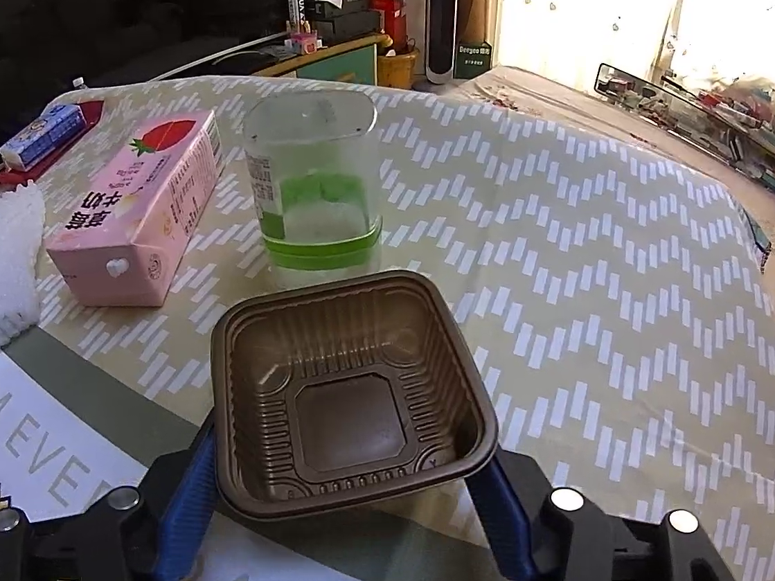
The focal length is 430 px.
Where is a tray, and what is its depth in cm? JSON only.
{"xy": [348, 397], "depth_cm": 12.4}
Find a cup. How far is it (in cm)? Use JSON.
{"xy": [314, 183], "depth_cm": 13.7}
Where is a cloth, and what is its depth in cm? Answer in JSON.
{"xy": [591, 287], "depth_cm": 17.0}
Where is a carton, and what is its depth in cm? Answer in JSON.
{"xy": [140, 224], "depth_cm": 15.6}
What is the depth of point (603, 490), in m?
0.115
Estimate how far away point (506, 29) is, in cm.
203.9
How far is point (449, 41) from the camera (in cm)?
188.5
